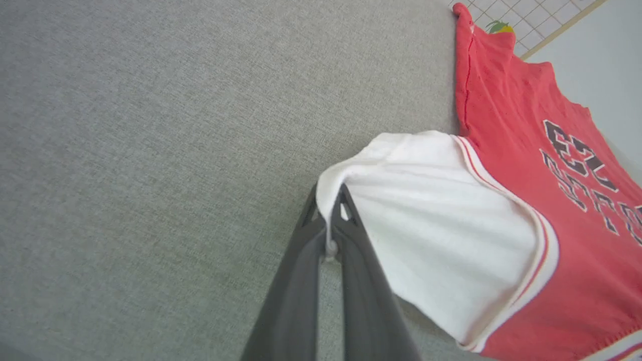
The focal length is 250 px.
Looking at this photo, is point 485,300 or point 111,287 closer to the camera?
point 111,287

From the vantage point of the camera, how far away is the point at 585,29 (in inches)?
30.45

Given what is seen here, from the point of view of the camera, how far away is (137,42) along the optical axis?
5.90 inches

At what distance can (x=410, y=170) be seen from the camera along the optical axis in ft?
0.497

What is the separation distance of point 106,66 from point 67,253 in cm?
10.6

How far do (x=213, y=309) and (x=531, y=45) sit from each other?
105.1cm

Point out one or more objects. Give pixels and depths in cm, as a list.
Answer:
- white sleeve (441, 226): 14.4 cm

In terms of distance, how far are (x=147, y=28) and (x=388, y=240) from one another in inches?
7.96

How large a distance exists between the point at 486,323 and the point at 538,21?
924 millimetres

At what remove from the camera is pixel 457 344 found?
156 millimetres

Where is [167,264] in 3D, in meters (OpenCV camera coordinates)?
(-0.077, 0.048, 0.122)

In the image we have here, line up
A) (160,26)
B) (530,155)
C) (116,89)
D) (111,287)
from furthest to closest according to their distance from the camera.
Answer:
(530,155) > (160,26) > (116,89) > (111,287)

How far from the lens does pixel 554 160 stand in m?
0.244

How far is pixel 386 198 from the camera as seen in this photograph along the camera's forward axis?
13.6cm

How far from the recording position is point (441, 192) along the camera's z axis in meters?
0.151

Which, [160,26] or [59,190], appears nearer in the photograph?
[59,190]

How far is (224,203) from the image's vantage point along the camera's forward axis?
0.138 meters

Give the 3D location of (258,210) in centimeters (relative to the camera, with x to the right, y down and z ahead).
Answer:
(-3.6, 2.3, 14.2)
